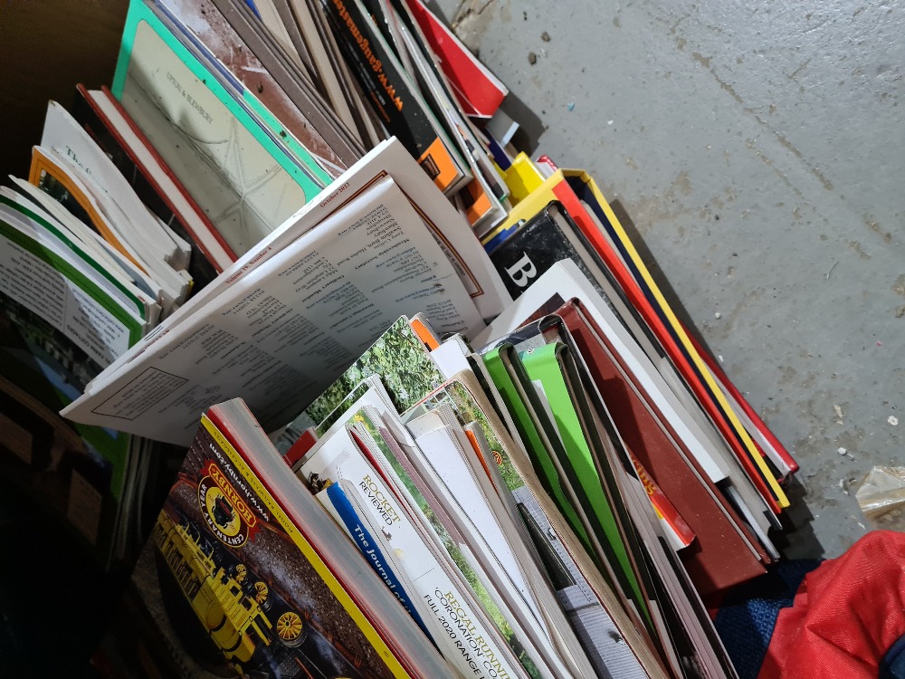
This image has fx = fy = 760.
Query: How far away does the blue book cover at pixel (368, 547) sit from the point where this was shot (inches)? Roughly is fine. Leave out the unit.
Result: 17
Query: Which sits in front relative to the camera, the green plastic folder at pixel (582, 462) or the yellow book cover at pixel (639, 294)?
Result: green plastic folder
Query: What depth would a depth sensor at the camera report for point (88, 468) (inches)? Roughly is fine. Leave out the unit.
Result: 23
